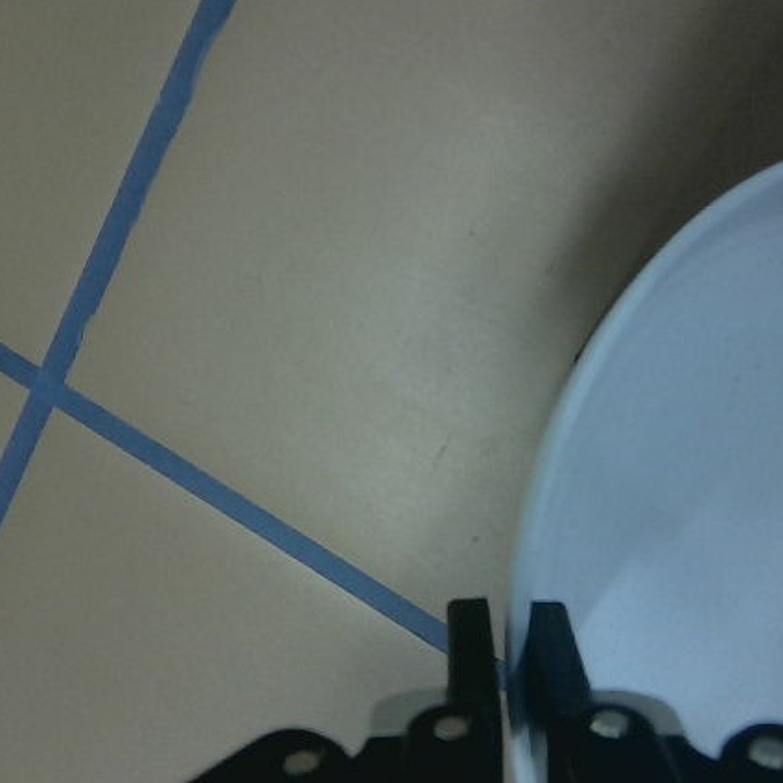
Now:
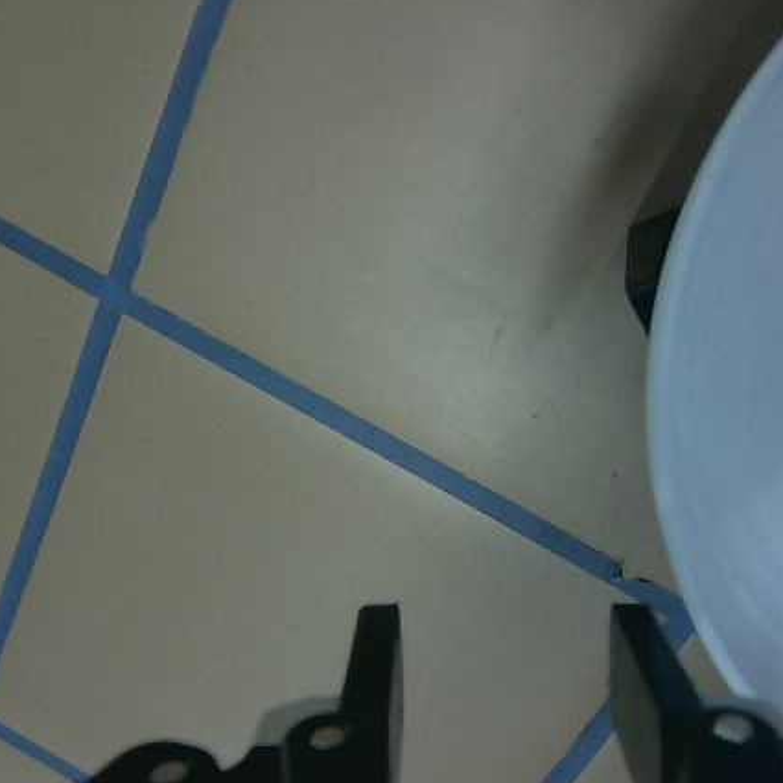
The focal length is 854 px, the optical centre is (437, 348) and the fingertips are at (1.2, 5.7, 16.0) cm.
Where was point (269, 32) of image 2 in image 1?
[226, 137]
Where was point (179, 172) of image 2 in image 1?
[123, 269]
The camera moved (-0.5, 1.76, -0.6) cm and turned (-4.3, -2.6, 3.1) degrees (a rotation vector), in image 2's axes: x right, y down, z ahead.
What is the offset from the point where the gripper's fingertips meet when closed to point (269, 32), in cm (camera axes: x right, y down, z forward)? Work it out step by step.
Match in image 1: (226, 137)
Lens distortion: small
Corrected for the turn = (226, 137) rotated by (4.3, 2.6, -3.1) degrees = (250, 81)
Parallax in y = 81 - 32 = 49 px
Pixels from centre = 81 - 348 = -267 px
Depth = (focal length * move down - pixels from centre * move ahead) / parallax = (854 * 1.76 - (-267) * (-0.6)) / 49 = (1503.04 - 160.2) / 49 = 1342.84 / 49 = 27.4 cm
Right of the camera = (x - centre x) * depth / focal length = (269 - 437) * 27.4 / 854 = -5.4 cm
Down from the camera = (y - centre y) * depth / focal length = (32 - 348) * 27.4 / 854 = -10.1 cm
From the fingertips = (right, down, depth) - fingertips = (-5.4, -10.1, 27.4) - (1.2, 5.7, 16.0) = (-6.6, -15.8, 11.4) cm
Between the fingers? no
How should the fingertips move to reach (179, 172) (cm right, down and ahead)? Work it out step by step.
Match in image 1: (123, 269)
Lens distortion: small
Corrected for the turn = (123, 269) rotated by (4.3, 2.6, -3.1) degrees = (158, 222)
Parallax in y = 222 - 172 = 50 px
Pixels from centre = 222 - 348 = -126 px
Depth = (focal length * move down - pixels from centre * move ahead) / parallax = (854 * 1.76 - (-126) * (-0.6)) / 50 = (1503.04 - 75.6) / 50 = 1427.44 / 50 = 28.5 cm
Right of the camera = (x - centre x) * depth / focal length = (179 - 437) * 28.5 / 854 = -8.6 cm
Down from the camera = (y - centre y) * depth / focal length = (172 - 348) * 28.5 / 854 = -5.9 cm
From the fingertips = (right, down, depth) - fingertips = (-8.6, -5.9, 28.5) - (1.2, 5.7, 16.0) = (-9.8, -11.6, 12.5) cm
Between the fingers? no
